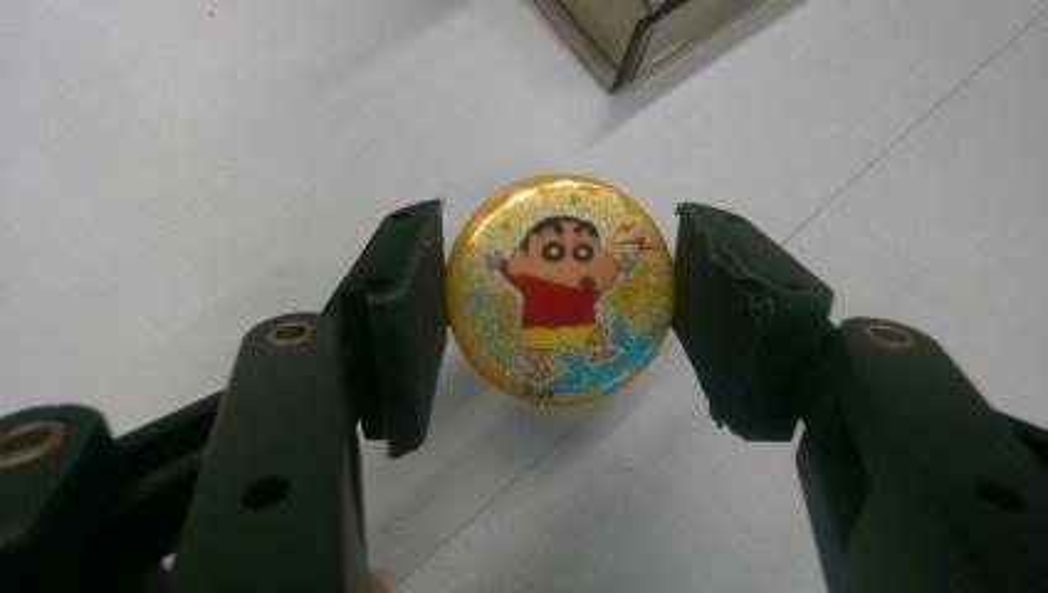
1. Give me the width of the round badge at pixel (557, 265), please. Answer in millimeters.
45
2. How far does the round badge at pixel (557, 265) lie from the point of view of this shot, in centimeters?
10.4
